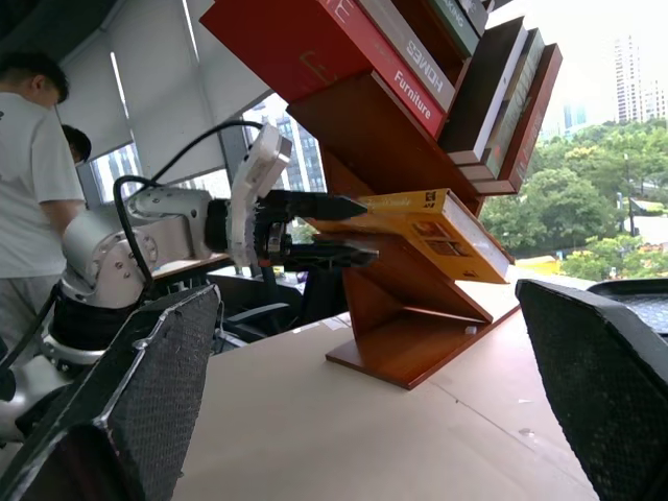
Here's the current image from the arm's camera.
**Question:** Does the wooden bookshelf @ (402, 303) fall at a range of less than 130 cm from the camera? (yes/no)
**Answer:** yes

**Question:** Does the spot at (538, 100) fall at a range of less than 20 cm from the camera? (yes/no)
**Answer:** no

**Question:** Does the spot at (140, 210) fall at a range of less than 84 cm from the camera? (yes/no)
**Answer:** yes

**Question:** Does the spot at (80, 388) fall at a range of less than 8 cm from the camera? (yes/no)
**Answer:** yes

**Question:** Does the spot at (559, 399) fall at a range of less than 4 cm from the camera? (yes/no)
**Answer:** no

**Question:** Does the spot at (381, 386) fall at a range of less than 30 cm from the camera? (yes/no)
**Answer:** no

